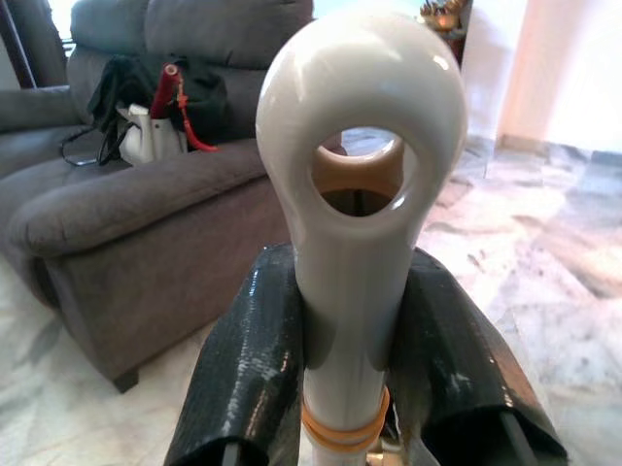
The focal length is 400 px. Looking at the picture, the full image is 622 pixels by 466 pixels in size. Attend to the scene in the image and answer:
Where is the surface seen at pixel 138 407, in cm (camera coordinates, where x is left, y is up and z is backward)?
(43.2, -43.4, -97.2)

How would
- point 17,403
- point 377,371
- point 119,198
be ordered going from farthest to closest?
1. point 17,403
2. point 119,198
3. point 377,371

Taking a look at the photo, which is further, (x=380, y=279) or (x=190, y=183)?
(x=190, y=183)

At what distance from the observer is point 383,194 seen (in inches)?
2.79

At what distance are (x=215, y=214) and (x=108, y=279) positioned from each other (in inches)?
10.55

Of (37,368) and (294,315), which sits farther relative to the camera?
(37,368)

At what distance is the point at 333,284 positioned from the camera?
69mm

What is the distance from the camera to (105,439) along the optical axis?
0.901 metres

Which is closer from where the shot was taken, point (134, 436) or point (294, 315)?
point (294, 315)

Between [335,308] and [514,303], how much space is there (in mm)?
1399

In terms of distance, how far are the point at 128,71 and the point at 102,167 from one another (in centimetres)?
27.8

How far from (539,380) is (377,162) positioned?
1186 millimetres

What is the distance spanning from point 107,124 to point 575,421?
4.723 feet

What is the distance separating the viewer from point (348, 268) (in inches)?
2.58

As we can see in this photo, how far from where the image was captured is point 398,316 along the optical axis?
0.075 metres

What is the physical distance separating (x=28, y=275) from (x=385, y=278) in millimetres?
1090

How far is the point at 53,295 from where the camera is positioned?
36.27 inches

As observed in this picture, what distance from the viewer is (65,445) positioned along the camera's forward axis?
89.2cm

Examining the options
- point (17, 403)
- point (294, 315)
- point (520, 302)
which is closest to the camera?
point (294, 315)

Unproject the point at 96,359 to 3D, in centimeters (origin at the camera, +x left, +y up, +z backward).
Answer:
(49.9, -29.5, -90.7)

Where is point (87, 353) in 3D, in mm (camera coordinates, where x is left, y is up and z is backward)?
(541, -294, -945)

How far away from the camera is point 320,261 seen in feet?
0.217

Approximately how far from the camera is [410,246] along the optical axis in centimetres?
6.9
